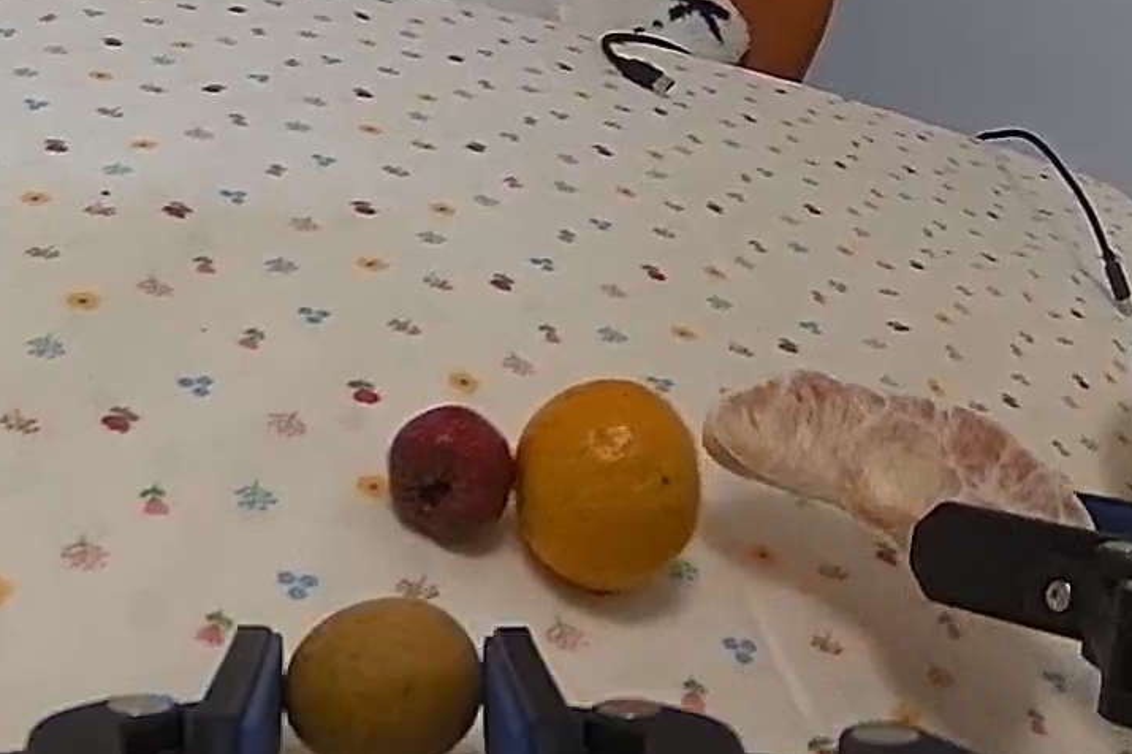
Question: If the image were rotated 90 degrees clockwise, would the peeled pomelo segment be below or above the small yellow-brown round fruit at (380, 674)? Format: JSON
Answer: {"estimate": "below"}

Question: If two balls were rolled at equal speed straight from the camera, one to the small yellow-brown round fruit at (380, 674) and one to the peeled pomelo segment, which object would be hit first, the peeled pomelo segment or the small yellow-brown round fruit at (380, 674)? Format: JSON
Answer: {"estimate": "the small yellow-brown round fruit"}

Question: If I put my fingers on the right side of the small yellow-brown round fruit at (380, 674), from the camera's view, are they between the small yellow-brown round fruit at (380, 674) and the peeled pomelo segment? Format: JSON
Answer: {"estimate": "yes"}

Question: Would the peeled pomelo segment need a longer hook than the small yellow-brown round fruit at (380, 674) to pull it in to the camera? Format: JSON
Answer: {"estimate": "yes"}

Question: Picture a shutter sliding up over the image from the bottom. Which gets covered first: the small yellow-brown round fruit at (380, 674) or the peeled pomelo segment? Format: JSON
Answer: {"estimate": "the small yellow-brown round fruit"}

